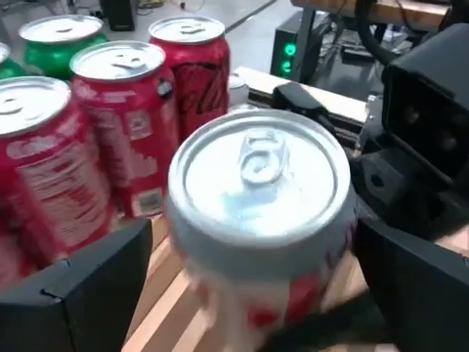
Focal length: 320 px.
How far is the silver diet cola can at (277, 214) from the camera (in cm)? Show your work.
Actual size ≈ 5.3 cm
Opposite edges: (185, 258), (349, 180)
Size in pixels = √((349 − 185)² + (258 − 180)²) = 182 px
Depth = focal length × actual size / size in pixels = 320 × 5.3 / 182 = 9.3 cm
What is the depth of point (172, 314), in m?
0.208
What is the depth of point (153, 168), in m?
0.220
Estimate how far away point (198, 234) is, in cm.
8.9
